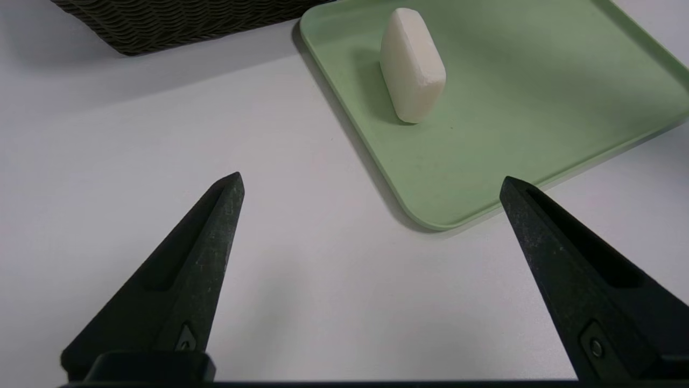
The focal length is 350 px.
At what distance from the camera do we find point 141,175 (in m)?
0.27

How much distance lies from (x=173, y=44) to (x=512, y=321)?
37.9 cm

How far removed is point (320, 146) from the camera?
0.987ft

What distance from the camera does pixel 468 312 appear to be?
25.2 cm

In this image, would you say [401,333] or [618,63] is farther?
[618,63]

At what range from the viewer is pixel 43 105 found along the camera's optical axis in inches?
11.43

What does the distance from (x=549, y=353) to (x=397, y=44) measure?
0.27 metres

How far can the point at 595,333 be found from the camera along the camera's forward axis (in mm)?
76

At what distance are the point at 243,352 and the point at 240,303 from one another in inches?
1.24

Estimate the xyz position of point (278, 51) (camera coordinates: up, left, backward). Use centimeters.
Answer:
(14.4, 6.6, -34.5)

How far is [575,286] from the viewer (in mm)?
83

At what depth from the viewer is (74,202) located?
257mm

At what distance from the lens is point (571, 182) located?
0.31 meters

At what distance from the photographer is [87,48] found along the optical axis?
1.057ft

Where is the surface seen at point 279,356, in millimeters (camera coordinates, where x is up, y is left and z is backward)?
(-105, 42, -227)

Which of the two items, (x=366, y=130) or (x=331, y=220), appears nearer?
(x=331, y=220)

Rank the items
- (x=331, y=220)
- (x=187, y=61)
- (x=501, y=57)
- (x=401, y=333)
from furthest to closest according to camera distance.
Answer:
(x=501, y=57), (x=187, y=61), (x=331, y=220), (x=401, y=333)

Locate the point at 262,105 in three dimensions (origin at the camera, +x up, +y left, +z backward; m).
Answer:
(0.082, 0.074, -0.314)

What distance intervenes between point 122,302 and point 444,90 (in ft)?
1.09

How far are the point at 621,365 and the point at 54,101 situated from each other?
0.39 m

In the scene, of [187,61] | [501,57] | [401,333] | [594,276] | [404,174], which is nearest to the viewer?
[594,276]

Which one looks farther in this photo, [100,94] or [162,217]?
[100,94]

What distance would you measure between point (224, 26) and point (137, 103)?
0.364 feet
